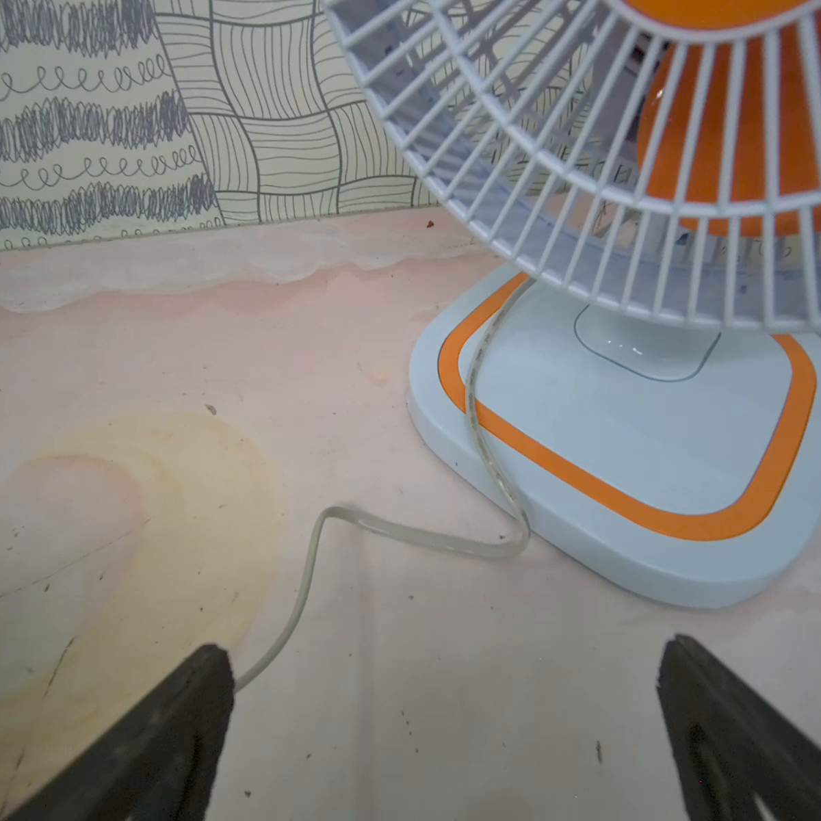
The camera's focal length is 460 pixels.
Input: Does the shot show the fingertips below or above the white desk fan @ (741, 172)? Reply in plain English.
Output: The fingertips appear below the white desk fan @ (741, 172) in the shot.
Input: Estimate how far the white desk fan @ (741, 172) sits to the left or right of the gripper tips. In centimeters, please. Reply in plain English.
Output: The lateral shift required before the jaws line up with the white desk fan @ (741, 172) is 6.8 centimeters to the right.
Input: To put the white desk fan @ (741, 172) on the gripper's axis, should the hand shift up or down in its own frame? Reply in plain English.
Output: In the gripper's own frame, pointing straight at the white desk fan @ (741, 172) requires the gripper to move up.
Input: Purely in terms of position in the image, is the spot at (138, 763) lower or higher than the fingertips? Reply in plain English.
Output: The spot at (138, 763) is lower in the image.
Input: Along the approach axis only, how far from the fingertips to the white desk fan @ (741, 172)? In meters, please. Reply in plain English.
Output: Along where the gripper points, the separation between its tips and the white desk fan @ (741, 172) is 0.054 meters.
